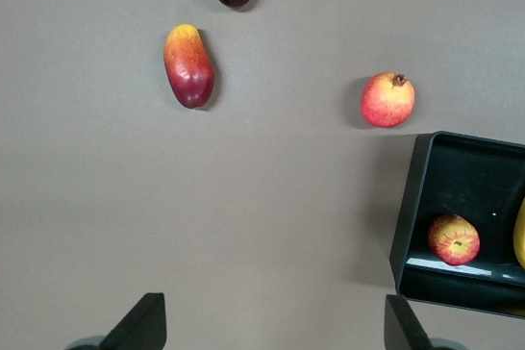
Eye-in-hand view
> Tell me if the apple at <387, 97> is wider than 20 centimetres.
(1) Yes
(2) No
2
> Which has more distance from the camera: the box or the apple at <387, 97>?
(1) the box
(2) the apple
1
